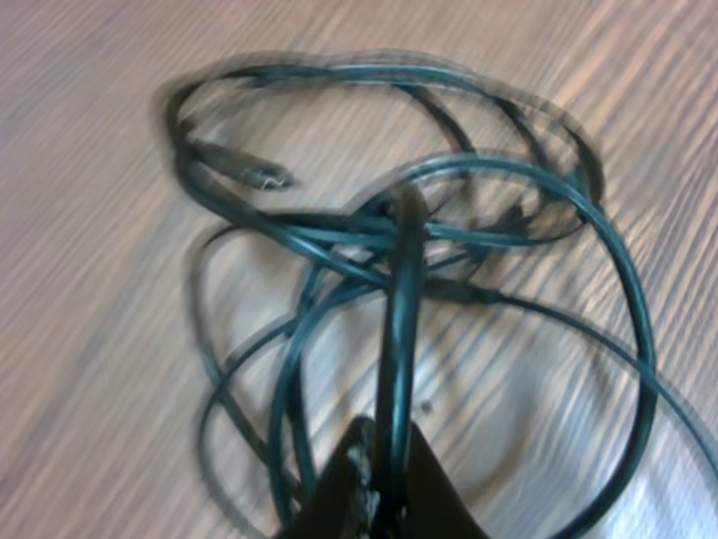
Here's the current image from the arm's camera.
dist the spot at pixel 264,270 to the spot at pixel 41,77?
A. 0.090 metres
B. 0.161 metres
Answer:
B. 0.161 metres
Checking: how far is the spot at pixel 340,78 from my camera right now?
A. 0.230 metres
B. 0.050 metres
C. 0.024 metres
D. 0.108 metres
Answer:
A. 0.230 metres
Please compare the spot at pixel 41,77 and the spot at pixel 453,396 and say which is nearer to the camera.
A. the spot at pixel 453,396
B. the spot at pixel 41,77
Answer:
A. the spot at pixel 453,396
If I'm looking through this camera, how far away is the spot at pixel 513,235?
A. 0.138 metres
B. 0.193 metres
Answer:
B. 0.193 metres
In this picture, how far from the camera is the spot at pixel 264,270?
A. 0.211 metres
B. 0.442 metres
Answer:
A. 0.211 metres
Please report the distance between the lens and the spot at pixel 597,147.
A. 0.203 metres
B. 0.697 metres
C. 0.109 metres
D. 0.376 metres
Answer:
A. 0.203 metres
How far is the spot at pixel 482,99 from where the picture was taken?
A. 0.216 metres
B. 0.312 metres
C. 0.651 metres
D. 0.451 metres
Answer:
A. 0.216 metres
